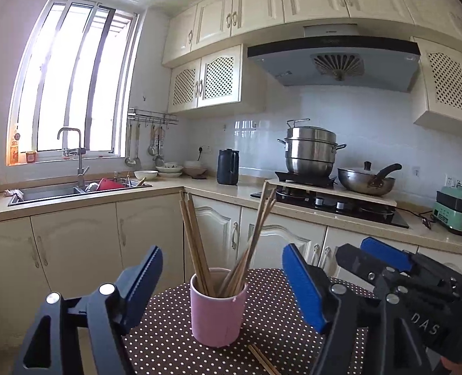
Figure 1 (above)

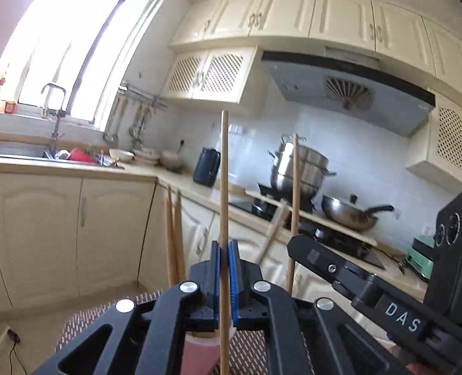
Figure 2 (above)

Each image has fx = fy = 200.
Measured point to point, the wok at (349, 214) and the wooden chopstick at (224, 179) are 0.804m apart.
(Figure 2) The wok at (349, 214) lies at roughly 0.762m from the camera.
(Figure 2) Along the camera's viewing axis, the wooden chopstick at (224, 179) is 0.153m out.
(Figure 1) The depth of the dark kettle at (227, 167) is 1.306m.
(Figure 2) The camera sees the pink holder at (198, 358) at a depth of 0.150m.
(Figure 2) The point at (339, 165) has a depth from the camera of 1.155m.
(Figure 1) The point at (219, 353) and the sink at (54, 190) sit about 1.271m from each other.
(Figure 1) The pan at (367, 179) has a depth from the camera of 0.742m.
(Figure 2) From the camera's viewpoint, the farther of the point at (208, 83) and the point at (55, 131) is the point at (208, 83).
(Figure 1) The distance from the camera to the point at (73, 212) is 0.667m.
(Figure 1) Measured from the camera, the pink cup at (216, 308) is 0.232m away.
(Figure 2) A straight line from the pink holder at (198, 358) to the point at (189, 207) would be 0.817m long.
